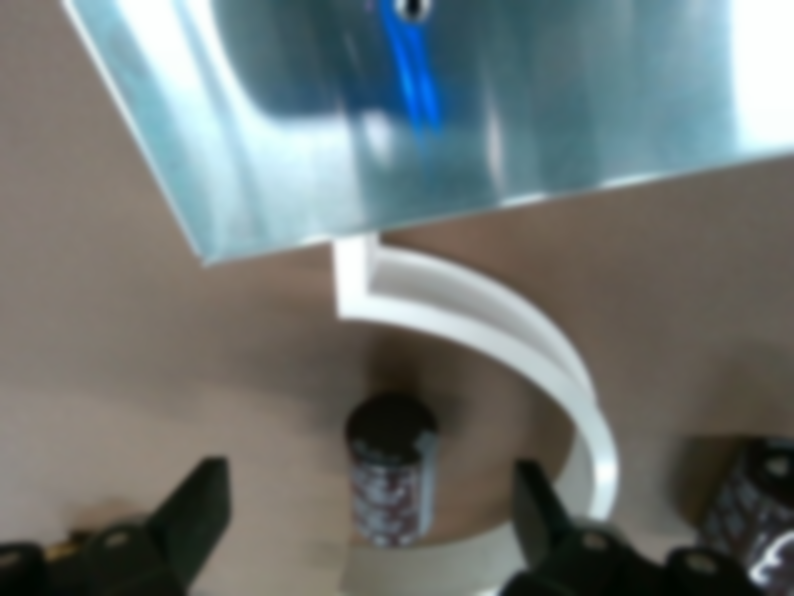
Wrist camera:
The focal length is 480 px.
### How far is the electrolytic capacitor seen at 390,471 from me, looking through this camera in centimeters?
approx. 14.5 centimeters

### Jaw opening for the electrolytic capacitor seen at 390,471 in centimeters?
approx. 2.7 centimeters

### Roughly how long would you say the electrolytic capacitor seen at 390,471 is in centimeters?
approx. 5.4 centimeters

